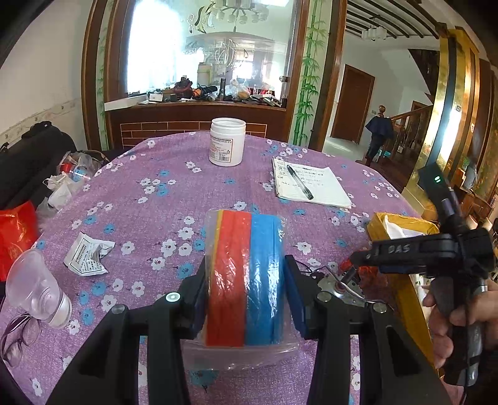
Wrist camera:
Input: Which side edge, right or left, could the notepad reach with the shorter sideways trip?
Output: Right.
Input: Suppose the notepad gets nudged to the left in the picture; would it end up more centred?
Output: Yes.
